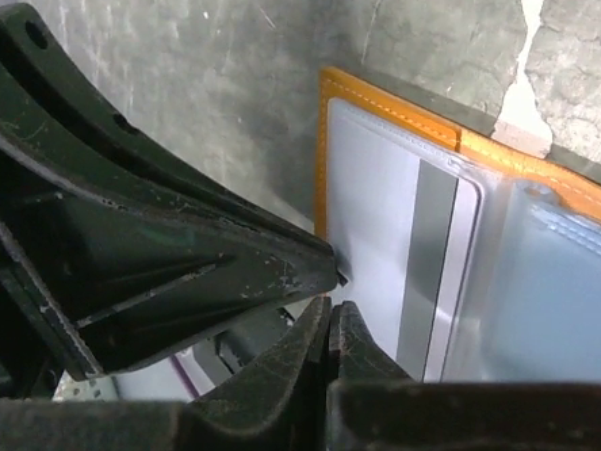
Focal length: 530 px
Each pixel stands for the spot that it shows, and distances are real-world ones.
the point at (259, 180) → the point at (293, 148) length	0.04 m
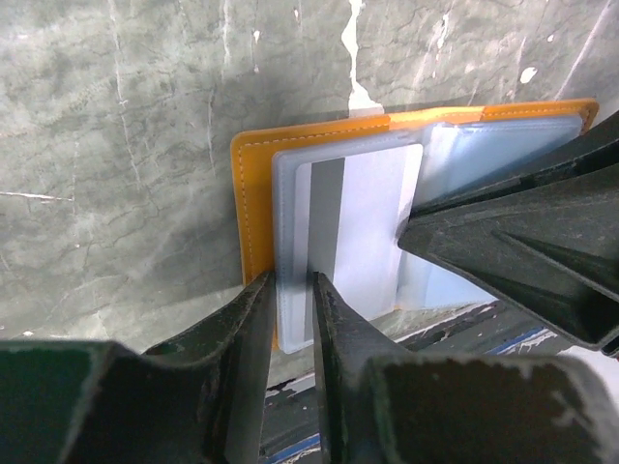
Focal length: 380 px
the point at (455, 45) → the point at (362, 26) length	0.04 m
